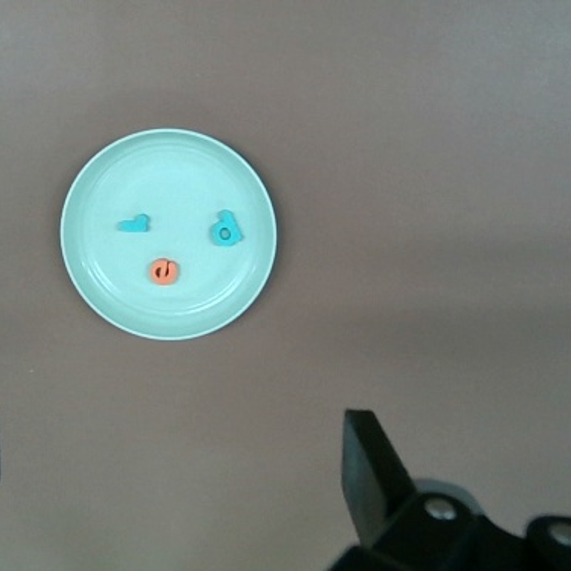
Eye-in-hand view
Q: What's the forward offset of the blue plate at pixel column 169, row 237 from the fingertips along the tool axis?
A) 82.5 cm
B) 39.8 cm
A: B) 39.8 cm
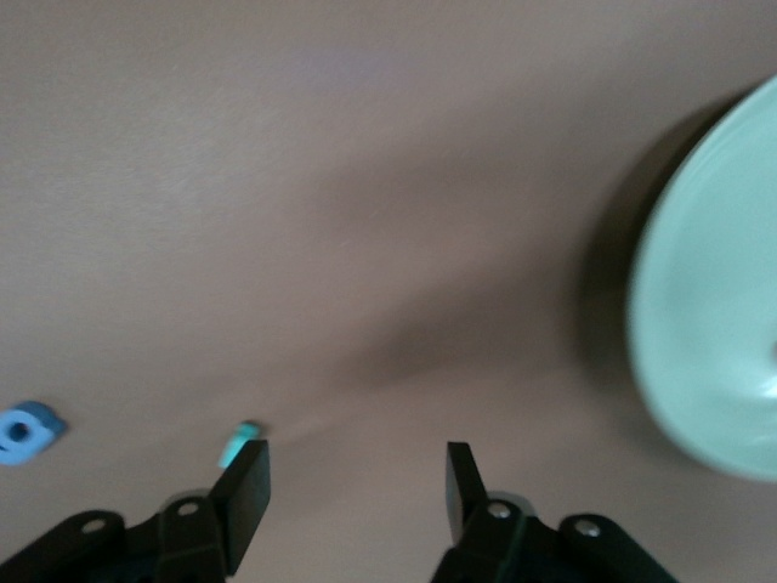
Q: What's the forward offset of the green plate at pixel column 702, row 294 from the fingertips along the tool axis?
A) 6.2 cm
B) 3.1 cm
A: A) 6.2 cm
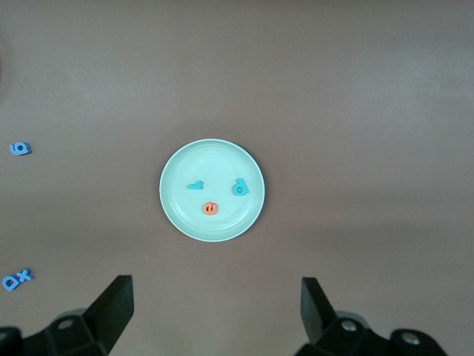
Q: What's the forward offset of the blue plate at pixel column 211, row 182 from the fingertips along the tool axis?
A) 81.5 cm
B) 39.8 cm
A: B) 39.8 cm
